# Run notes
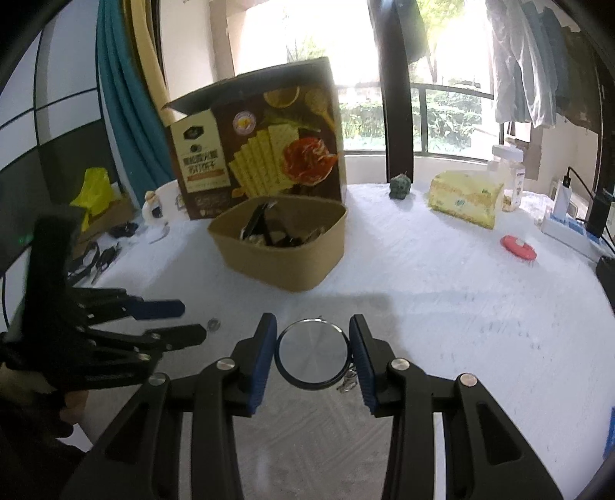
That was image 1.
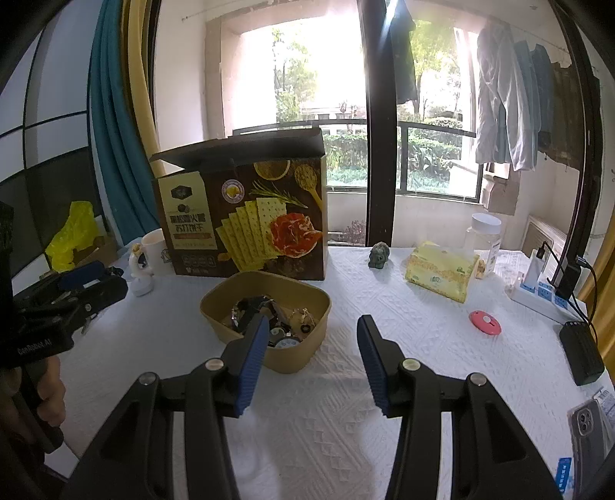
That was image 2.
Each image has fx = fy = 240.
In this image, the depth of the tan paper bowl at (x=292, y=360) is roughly 0.242 m.
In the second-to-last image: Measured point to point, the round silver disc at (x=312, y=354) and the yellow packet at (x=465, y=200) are 0.326 m apart.
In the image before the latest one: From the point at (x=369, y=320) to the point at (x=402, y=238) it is 0.145 m.
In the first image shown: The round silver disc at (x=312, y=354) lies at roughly 0.109 m from the camera.
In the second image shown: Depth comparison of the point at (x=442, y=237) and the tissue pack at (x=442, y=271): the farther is the point at (x=442, y=237).
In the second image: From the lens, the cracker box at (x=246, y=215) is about 0.377 m away.
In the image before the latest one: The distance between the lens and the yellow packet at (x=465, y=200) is 0.294 m.
